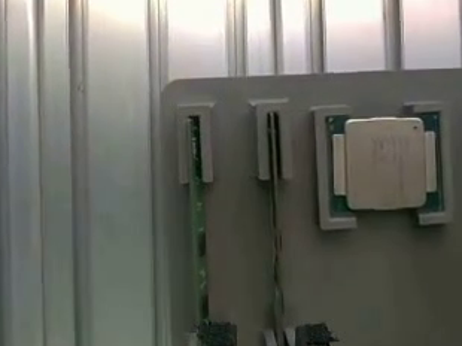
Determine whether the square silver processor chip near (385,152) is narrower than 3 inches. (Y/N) Y.
